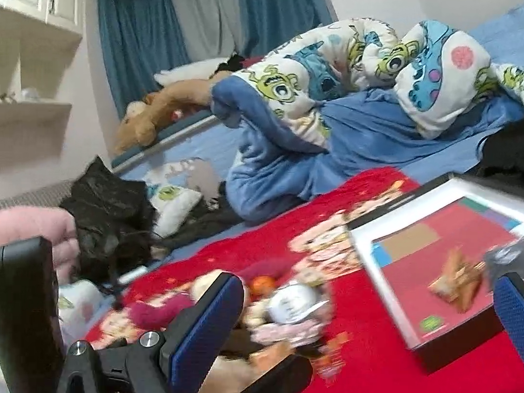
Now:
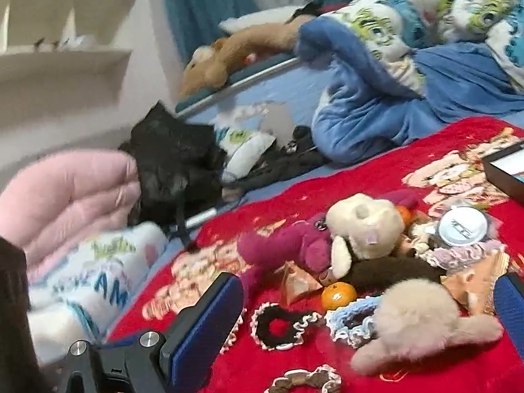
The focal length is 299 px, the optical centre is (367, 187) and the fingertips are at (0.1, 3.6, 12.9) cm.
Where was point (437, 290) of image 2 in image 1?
[224, 369]
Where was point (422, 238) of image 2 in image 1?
[257, 313]
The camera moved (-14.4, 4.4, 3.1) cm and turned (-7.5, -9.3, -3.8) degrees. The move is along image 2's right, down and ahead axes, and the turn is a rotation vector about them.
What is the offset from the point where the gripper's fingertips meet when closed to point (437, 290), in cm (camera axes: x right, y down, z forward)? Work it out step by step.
Same point in image 1: (224, 369)
Lens distortion: too large to triangulate
Depth ~ 19.1 cm
Right of the camera ~ 4.8 cm
Down from the camera ~ 7.0 cm
Offset = (right, down, depth) - fingertips = (4.8, 7.0, 19.1) - (0.1, 3.6, 12.9) = (4.7, 3.4, 6.2) cm
Between the fingers? no
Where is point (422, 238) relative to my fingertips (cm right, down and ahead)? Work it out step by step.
Same point in image 1: (257, 313)
Lens distortion: too large to triangulate
Depth ~ 31.3 cm
Right of the camera = (x - centre x) * depth / focal length = (422 - 367) * 31.3 / 299 = 5.8 cm
Down from the camera = (y - centre y) * depth / focal length = (238 - 187) * 31.3 / 299 = 5.3 cm
Offset = (right, down, depth) - fingertips = (5.8, 5.3, 31.3) - (0.1, 3.6, 12.9) = (5.7, 1.7, 18.4) cm
Between the fingers? no
